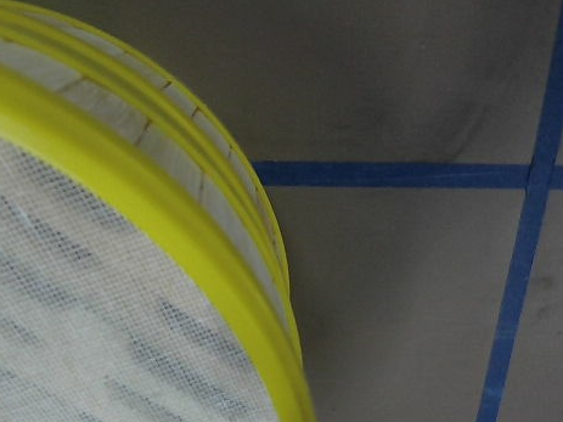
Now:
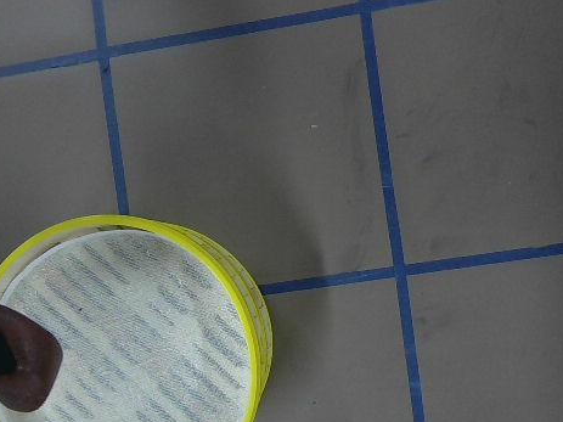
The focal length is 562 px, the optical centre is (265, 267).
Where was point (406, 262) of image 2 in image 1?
[560, 160]
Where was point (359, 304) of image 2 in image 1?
[436, 235]
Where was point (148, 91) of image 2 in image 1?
out of view
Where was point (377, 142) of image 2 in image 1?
out of view
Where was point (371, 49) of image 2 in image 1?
out of view
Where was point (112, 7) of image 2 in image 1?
out of view
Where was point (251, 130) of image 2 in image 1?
out of view
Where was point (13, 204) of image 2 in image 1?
out of view
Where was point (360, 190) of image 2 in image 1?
out of view
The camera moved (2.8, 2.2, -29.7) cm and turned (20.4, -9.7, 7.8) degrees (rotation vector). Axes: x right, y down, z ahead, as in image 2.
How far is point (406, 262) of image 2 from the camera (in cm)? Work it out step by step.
Same point in image 1: (560, 160)
Lens distortion: small
Corrected for the turn = (560, 160) rotated by (-20.4, 9.7, -7.8) degrees = (682, 312)
Disparity in x = 682 - 406 = 276 px
Pixels from centre = 682 - 265 = 417 px
Depth = (focal length · move right - pixels from centre · move ahead) / disparity = (562 · 2.8 - 417 · (-29.7)) / 276 = (1573.6 - (-12384.9)) / 276 = 13958.5 / 276 = 50.6 cm
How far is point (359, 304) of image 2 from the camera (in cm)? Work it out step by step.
Same point in image 1: (436, 235)
Lens distortion: small
Corrected for the turn = (436, 235) rotated by (-20.4, 9.7, -7.8) degrees = (564, 412)
Disparity in x = 564 - 359 = 205 px
Pixels from centre = 564 - 265 = 299 px
Depth = (focal length · move right - pixels from centre · move ahead) / disparity = (562 · 2.8 - 299 · (-29.7)) / 205 = (1573.6 - (-8880.3)) / 205 = 10453.9 / 205 = 51.0 cm
